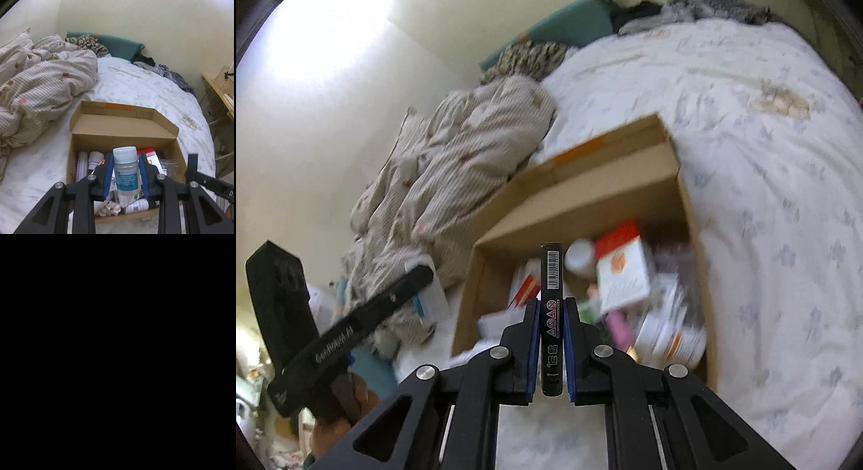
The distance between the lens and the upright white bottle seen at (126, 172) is 10.9 centimetres.
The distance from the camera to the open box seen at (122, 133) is 26.7 centimetres.
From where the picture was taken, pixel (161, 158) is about 32.0 centimetres away.
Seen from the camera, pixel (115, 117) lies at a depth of 39.9 centimetres.
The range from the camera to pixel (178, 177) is 23.8 centimetres.
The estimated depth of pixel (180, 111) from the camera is 53.3 centimetres.
